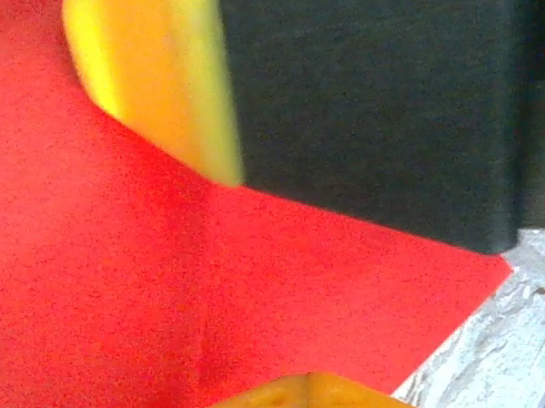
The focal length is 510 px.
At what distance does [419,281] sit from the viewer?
149 mm

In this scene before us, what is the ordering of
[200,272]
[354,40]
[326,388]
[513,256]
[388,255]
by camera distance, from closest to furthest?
1. [354,40]
2. [326,388]
3. [200,272]
4. [388,255]
5. [513,256]

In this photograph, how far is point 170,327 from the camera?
103mm

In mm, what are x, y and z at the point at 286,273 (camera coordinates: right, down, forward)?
(3, 16, 119)

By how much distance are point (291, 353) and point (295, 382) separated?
0.130ft

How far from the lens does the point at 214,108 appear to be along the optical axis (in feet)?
0.189

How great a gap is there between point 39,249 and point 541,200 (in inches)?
3.05

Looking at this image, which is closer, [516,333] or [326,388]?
[326,388]

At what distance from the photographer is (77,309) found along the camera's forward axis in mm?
92

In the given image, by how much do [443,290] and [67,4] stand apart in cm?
12.9

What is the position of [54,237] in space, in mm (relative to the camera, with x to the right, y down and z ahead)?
(-37, 6, 88)

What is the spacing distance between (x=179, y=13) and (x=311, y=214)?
7.3cm

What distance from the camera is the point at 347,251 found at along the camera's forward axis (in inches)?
5.12

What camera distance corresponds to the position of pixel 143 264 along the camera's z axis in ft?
0.322

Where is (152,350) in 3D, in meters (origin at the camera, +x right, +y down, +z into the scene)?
(-0.024, 0.029, 0.101)

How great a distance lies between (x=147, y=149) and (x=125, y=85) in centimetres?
2.6

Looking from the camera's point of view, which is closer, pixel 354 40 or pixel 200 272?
pixel 354 40

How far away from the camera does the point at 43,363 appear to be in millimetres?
89

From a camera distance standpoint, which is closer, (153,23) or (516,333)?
(153,23)

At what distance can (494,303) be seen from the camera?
181mm

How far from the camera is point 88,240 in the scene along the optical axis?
9.2 cm

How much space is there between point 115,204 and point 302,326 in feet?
0.184

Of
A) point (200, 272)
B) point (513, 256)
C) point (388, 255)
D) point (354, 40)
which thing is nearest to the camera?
point (354, 40)
